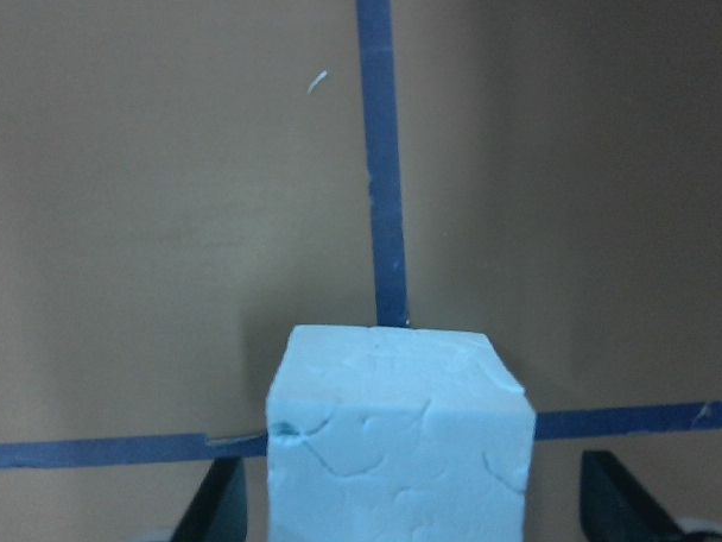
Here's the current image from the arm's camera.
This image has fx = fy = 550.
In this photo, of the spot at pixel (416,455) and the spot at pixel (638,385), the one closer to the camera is the spot at pixel (416,455).
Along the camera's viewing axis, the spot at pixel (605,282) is 6.9 inches out.
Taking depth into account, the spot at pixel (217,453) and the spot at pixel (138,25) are 5.4 inches apart.
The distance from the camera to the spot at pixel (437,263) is 6.9 inches.
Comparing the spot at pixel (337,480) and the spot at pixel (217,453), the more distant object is the spot at pixel (217,453).
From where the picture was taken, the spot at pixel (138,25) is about 6.4 inches away.
